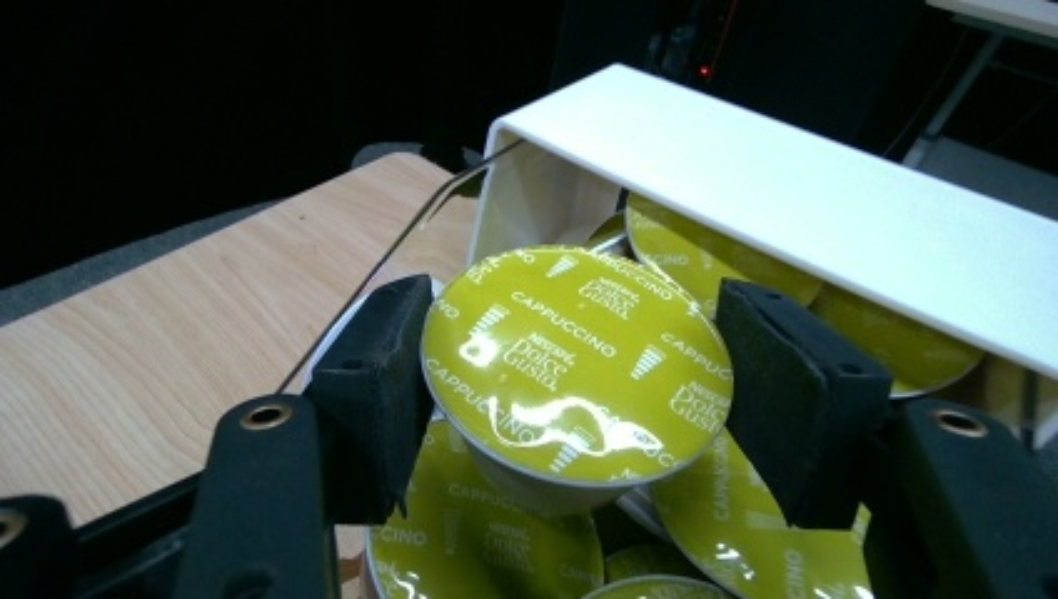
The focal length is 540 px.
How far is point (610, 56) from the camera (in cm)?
128.3
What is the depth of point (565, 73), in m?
1.331
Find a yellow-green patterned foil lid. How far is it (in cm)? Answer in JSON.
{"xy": [577, 363], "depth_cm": 8.3}
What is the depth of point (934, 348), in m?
0.129
